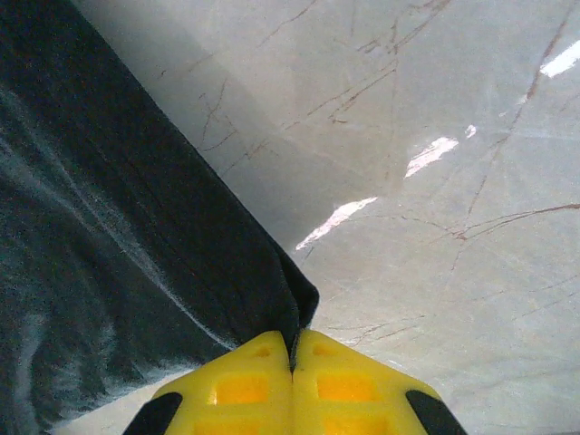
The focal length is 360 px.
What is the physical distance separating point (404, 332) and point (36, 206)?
148 mm

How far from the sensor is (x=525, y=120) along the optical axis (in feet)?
0.261

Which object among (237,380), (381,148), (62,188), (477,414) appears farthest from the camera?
(477,414)

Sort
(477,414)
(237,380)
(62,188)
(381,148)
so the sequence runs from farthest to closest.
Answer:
(477,414) → (62,188) → (381,148) → (237,380)

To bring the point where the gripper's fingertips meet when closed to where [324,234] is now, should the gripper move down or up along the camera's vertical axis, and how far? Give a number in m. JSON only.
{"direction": "up", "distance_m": 0.030}

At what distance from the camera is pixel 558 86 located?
7.4cm

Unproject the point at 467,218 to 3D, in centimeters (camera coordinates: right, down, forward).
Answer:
(5.0, 0.0, 9.9)

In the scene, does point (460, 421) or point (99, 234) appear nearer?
point (99, 234)

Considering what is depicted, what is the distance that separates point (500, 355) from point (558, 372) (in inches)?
0.84

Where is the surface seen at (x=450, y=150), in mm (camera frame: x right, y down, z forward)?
(41, -17, 88)

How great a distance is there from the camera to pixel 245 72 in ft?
0.284

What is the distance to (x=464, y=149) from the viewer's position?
0.087 m

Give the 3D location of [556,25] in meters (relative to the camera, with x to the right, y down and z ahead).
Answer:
(0.052, -0.037, 0.068)

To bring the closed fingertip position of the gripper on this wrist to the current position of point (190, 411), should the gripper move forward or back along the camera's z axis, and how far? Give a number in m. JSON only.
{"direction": "back", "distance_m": 0.036}

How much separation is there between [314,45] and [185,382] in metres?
0.075

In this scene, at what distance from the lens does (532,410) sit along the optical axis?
0.490 ft

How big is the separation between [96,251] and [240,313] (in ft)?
0.219

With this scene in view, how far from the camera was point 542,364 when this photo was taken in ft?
0.425

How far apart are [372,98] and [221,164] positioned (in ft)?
0.152

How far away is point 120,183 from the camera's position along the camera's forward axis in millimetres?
110

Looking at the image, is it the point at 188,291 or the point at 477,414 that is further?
the point at 477,414

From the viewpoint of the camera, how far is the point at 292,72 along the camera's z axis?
0.276ft

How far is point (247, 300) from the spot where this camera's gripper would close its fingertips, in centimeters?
3.1

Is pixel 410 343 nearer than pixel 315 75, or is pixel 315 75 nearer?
pixel 315 75

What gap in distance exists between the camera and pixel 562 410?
145 mm

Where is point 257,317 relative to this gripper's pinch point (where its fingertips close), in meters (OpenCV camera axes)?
(-0.011, -0.002, 0.025)

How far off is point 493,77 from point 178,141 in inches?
3.16
